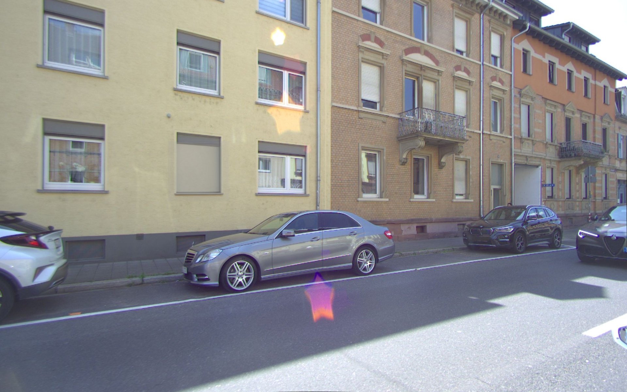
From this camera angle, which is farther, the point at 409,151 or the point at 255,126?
the point at 409,151

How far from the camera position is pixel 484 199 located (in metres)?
16.1

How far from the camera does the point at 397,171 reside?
1317 cm

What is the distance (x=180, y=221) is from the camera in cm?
898

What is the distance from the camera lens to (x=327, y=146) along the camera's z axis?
1147 centimetres

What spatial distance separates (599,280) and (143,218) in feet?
34.3

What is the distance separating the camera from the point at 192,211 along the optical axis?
360 inches

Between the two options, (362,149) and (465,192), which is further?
(465,192)

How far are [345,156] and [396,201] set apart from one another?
3034mm

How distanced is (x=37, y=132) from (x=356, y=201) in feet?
30.8

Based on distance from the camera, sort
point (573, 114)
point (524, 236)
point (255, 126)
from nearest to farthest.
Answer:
point (255, 126) < point (524, 236) < point (573, 114)

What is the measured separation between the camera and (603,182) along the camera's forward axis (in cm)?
2396

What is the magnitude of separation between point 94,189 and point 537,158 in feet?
70.3

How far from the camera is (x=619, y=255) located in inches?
364

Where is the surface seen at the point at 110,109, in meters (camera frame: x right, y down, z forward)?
(-5.16, -2.15, 8.10)

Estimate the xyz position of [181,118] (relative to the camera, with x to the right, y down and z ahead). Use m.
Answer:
(-3.73, -2.13, 8.94)

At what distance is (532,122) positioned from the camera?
18660mm

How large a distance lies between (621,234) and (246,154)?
10.5 m

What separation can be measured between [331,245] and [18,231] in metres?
5.01

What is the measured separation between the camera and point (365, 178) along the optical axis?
14.7 metres

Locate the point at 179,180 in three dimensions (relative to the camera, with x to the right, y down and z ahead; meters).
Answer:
(-3.96, -0.51, 9.36)

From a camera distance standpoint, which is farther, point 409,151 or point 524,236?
point 409,151

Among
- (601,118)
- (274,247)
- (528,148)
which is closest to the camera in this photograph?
(274,247)
